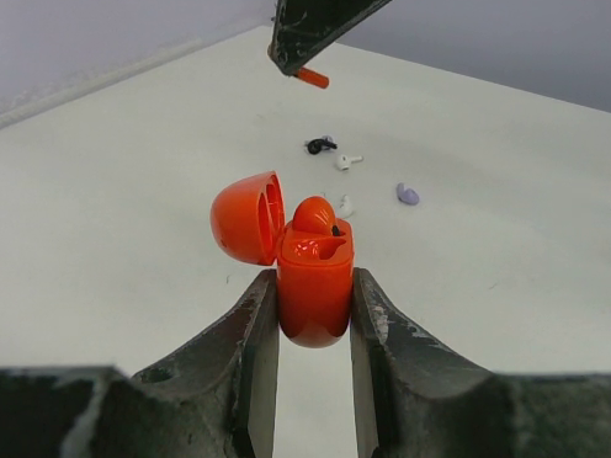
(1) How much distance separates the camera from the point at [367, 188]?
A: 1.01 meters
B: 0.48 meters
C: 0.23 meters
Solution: B
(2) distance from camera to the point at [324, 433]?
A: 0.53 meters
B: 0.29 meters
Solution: B
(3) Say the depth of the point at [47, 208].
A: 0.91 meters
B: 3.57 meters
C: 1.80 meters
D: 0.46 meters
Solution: D
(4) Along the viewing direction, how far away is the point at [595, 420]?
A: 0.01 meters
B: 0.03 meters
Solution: B
